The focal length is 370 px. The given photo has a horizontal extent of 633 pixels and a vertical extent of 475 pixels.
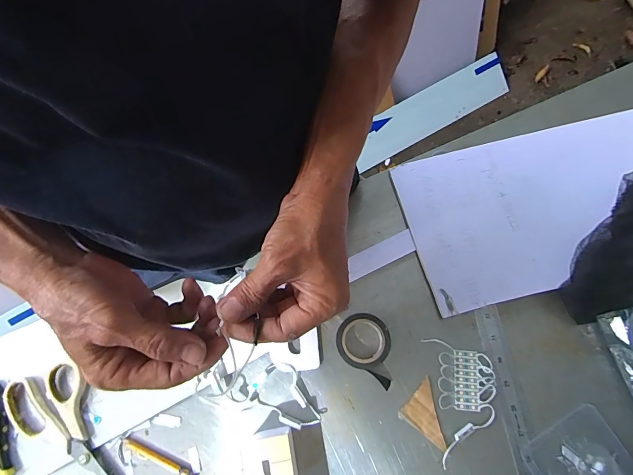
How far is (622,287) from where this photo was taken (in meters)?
0.420

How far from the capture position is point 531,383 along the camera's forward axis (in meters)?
0.419

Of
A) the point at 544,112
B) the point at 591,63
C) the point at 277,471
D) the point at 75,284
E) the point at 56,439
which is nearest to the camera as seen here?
the point at 75,284

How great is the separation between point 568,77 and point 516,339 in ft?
4.580

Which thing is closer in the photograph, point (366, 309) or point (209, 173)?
point (209, 173)

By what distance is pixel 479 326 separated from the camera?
1.440 ft

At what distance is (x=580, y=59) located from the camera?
1431 millimetres

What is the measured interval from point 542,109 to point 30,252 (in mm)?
617

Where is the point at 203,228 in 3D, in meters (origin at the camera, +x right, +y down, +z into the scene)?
(-0.090, -0.007, 0.296)

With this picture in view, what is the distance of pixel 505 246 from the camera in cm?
45.3

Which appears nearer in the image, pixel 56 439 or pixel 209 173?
pixel 209 173

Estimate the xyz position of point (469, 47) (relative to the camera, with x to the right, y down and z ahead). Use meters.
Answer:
(0.541, -0.672, 1.318)

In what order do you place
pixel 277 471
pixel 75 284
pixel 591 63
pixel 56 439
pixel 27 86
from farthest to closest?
pixel 591 63 → pixel 56 439 → pixel 277 471 → pixel 75 284 → pixel 27 86

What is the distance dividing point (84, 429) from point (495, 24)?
5.357 ft

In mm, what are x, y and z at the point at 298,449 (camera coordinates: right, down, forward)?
(-19, 230, 404)

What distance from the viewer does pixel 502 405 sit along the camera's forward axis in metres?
0.414

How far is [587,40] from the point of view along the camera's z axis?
1451mm

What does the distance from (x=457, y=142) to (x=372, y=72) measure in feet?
0.895

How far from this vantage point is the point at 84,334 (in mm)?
247

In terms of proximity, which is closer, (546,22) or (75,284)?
(75,284)

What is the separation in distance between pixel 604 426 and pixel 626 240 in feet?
0.670

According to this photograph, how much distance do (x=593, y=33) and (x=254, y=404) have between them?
6.031ft

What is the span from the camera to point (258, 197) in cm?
29.6
